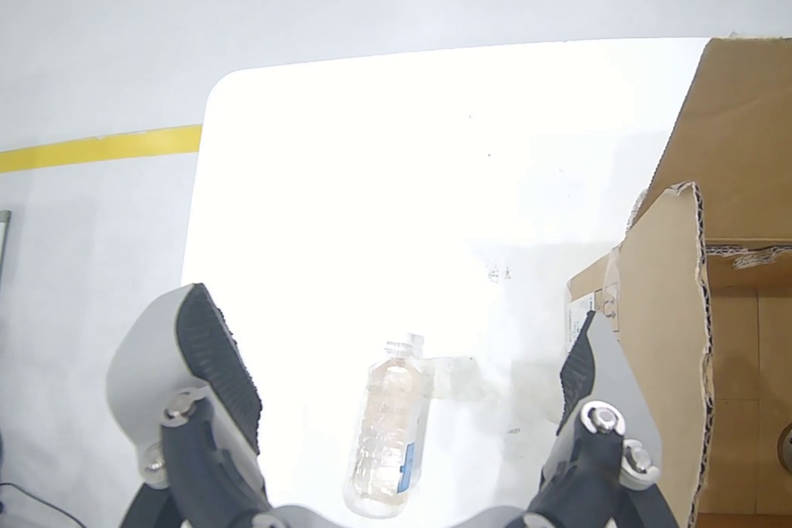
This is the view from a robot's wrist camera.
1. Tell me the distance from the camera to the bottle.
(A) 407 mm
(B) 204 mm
A
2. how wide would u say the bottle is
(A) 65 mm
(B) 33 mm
A
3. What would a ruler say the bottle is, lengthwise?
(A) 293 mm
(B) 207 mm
B
